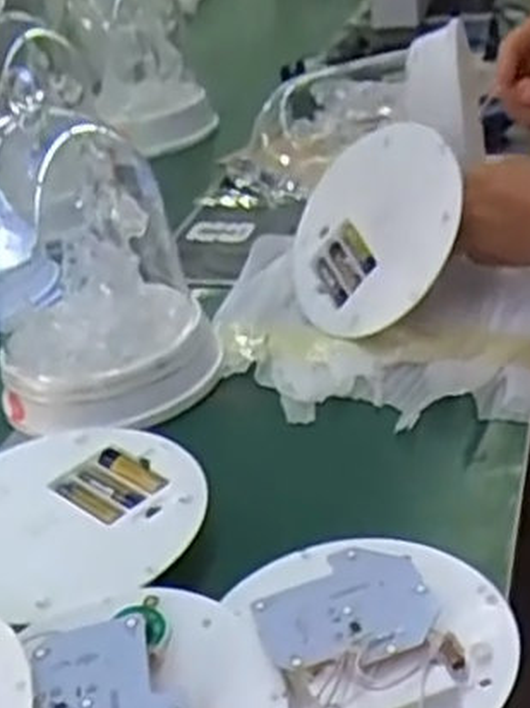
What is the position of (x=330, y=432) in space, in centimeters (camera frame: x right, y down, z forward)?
(4.0, 4.9, 61.8)

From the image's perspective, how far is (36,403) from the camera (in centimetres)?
65.6

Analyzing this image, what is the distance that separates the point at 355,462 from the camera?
1.940 feet

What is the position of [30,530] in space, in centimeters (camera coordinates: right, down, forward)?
(-12.2, 9.2, 52.4)

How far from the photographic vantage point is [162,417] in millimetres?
657

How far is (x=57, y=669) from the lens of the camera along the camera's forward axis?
42.0 cm

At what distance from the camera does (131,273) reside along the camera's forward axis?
668 millimetres

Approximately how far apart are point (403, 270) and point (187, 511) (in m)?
0.241

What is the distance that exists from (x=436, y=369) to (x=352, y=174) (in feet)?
0.603

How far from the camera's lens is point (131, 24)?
1123mm

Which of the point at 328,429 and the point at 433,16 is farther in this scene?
the point at 433,16

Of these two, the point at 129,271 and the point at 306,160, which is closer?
the point at 129,271

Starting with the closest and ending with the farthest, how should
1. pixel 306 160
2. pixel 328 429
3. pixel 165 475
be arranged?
pixel 165 475
pixel 328 429
pixel 306 160

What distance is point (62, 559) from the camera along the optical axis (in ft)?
1.647

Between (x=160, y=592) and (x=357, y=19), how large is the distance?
43.01 inches

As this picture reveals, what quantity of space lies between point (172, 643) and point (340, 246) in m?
0.366

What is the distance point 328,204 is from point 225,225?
0.173 m

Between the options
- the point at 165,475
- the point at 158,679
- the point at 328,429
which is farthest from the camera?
the point at 328,429

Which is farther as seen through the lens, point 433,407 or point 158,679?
point 433,407

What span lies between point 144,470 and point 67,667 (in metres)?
0.160

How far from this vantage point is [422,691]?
0.405 meters

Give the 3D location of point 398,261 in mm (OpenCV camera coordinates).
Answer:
(88, -59, 669)

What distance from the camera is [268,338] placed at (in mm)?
710
